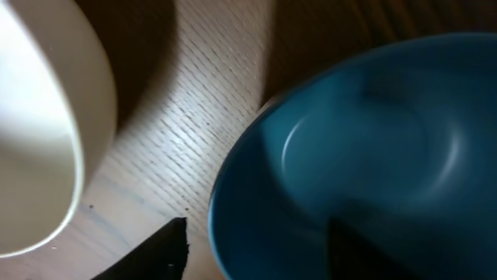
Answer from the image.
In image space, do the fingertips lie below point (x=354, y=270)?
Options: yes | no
no
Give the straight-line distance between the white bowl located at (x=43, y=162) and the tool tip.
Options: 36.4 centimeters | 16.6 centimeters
16.6 centimeters
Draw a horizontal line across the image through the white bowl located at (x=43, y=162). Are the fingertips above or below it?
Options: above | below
below
